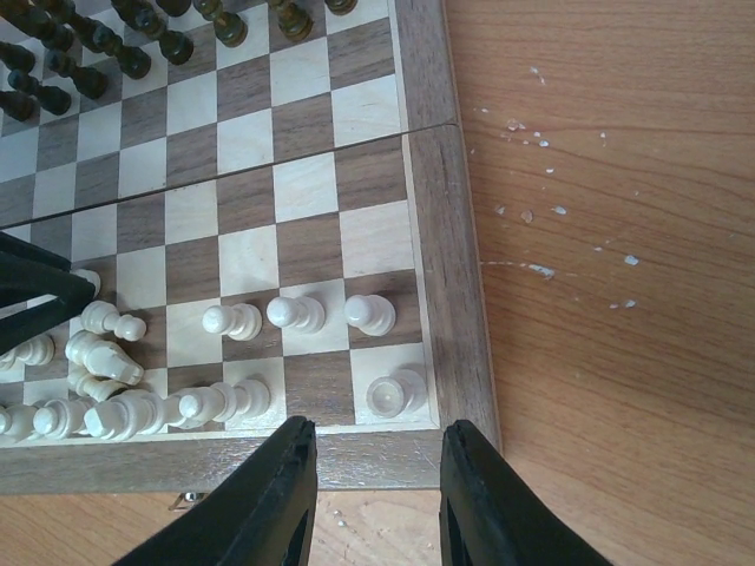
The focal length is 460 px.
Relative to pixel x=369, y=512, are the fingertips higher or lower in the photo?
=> higher
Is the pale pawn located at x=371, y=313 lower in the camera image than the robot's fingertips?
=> no
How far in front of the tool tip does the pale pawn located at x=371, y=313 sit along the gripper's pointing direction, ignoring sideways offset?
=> 7.0cm
